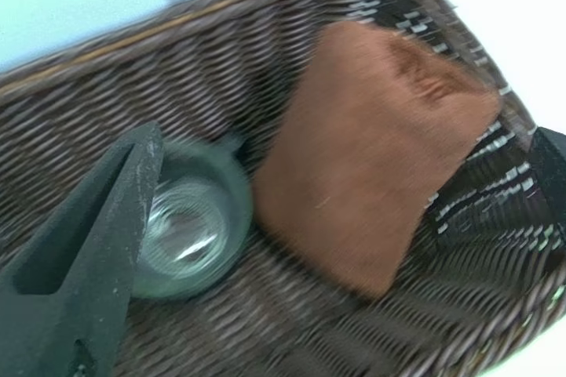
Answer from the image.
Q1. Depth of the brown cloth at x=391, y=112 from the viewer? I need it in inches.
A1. 9.1 in.

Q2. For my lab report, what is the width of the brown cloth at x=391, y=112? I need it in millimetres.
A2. 85 mm.

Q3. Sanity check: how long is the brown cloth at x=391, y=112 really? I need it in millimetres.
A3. 133 mm.

